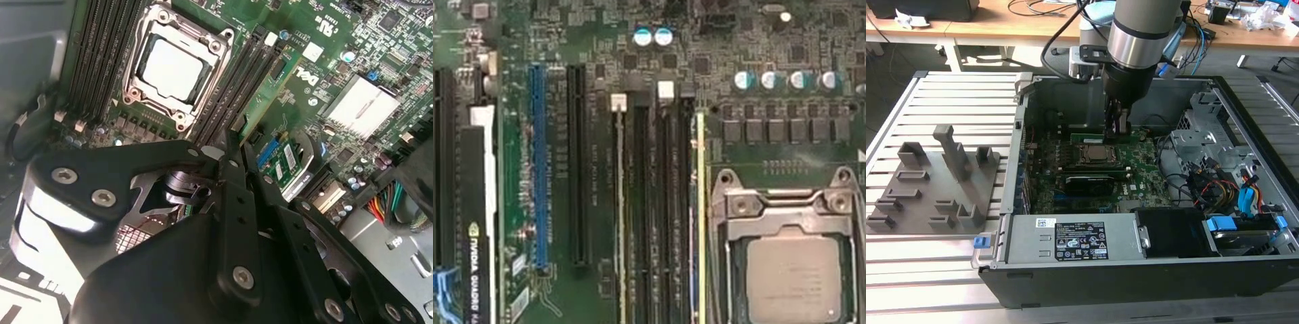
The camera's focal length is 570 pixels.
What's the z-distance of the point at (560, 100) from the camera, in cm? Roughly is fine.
26 cm
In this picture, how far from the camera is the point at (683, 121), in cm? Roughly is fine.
26 cm
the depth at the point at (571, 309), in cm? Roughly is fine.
26 cm
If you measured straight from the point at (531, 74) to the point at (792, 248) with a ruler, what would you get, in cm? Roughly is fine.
14 cm
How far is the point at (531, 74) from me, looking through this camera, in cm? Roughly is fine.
24 cm
